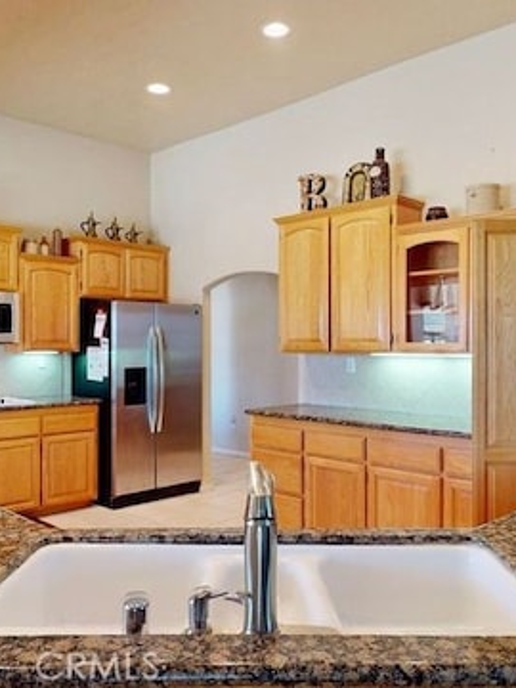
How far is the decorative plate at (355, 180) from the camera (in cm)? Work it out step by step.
Edges: (357, 162), (357, 201)
Physical span: about 26.4 cm
Span in pixels = 201 - 162 = 39 px
Focal length: about 650 px
Distance = focal length * physical span / span in pixels = 650 * 26.4 / 39 = 440.0 cm
